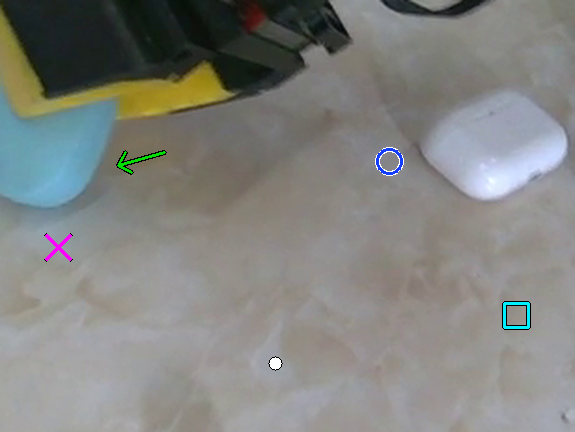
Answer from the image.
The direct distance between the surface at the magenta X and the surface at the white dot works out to 9 cm.
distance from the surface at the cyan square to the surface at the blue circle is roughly 8 cm
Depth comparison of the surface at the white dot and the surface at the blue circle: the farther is the surface at the blue circle.
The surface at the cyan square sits 27 cm from the camera.
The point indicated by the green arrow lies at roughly 28 cm from the camera.
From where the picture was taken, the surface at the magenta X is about 25 cm away.
